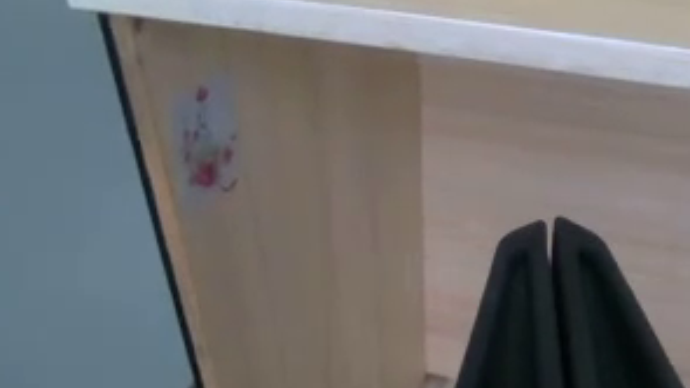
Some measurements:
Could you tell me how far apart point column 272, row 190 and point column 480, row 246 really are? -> Close to 46.7 centimeters.
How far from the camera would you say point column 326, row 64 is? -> It's roughly 69.0 centimeters from the lens.
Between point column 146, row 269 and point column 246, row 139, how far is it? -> Straight line: 125.3 centimeters.
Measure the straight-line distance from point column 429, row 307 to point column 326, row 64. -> Roughly 53.2 centimeters.
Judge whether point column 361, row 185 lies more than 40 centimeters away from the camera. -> yes
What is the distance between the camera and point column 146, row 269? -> Maybe 176.3 centimeters.
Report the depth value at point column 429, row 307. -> Somewhere near 112.1 centimeters.
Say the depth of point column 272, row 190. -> The depth is 63.0 centimeters.
